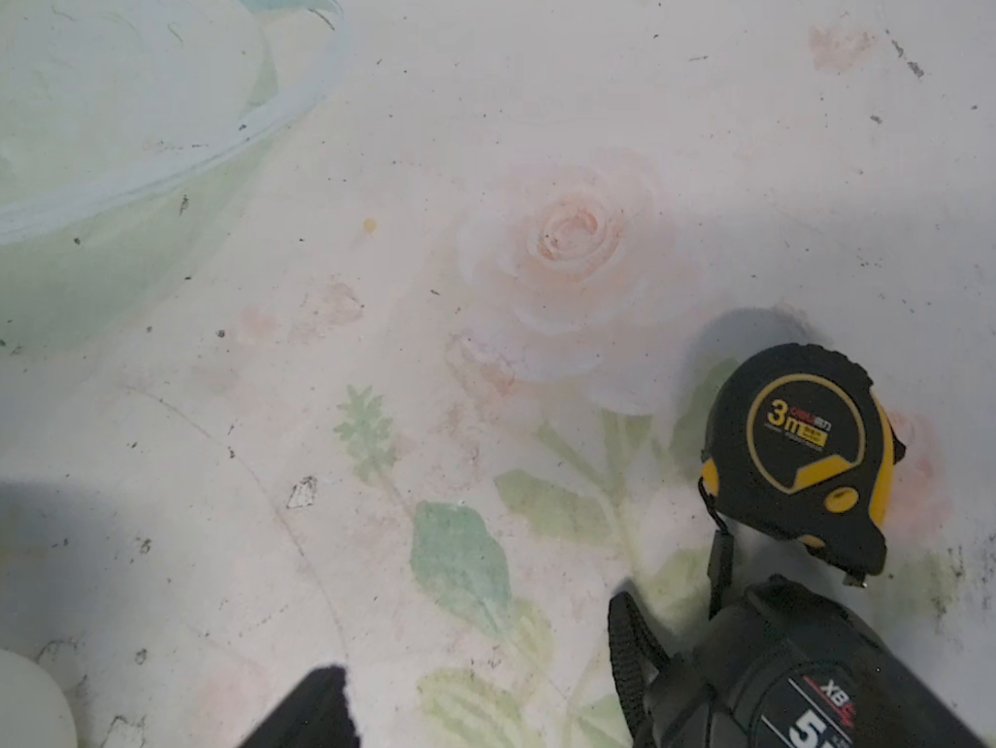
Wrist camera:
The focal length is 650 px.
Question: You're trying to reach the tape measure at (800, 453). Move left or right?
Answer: Right.

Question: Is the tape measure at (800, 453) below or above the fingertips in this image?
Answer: Above.

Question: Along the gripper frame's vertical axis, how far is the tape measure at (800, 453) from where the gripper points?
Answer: Down 4.7 cm.

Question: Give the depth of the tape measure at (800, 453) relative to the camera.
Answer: 21.7 cm.

